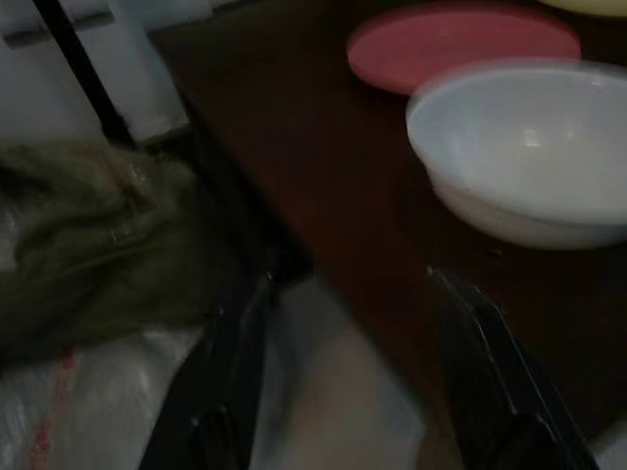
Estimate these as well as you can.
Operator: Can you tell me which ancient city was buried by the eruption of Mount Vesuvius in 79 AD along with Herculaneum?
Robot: Pompeii was buried by that eruption along with Herculaneum.
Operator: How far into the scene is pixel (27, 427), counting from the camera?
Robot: Its depth is about 25.1 inches.
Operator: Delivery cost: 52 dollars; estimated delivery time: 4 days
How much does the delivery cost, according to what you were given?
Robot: The delivery costs 52 dollars.
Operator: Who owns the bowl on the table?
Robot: I can't tell from the photo who owns the bowl.
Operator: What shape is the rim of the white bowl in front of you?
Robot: The rim of the white bowl is round.
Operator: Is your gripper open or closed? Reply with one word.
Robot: Open
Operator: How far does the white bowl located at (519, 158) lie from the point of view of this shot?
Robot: It's 10.1 inches away.
